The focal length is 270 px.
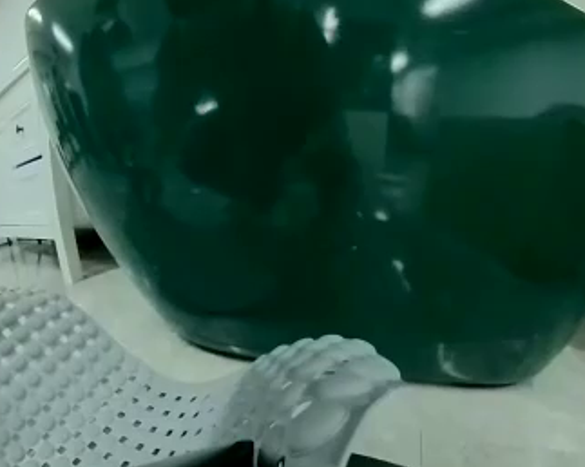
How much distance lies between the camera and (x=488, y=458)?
219mm

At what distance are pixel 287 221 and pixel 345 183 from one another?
2.78 inches

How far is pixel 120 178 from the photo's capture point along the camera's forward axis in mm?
311

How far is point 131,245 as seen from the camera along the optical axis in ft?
1.183

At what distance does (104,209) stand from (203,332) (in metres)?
0.240

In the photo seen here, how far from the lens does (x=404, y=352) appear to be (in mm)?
338

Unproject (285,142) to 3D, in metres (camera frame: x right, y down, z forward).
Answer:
(-0.006, -0.084, 0.258)

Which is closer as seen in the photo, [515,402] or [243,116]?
[243,116]

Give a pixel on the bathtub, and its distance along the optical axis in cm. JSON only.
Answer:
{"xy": [352, 143], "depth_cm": 24.8}

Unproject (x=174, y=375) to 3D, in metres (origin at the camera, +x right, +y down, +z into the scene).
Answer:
(-0.183, 0.211, 0.358)

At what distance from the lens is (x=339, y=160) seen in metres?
0.255

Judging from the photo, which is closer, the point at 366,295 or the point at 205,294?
the point at 366,295

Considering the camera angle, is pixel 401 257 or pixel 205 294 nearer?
pixel 401 257

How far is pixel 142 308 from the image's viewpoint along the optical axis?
1.934 feet

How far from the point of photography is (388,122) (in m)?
0.235

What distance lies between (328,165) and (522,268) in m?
0.242

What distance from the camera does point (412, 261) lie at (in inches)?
11.14

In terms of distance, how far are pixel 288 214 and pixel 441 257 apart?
16.6 centimetres
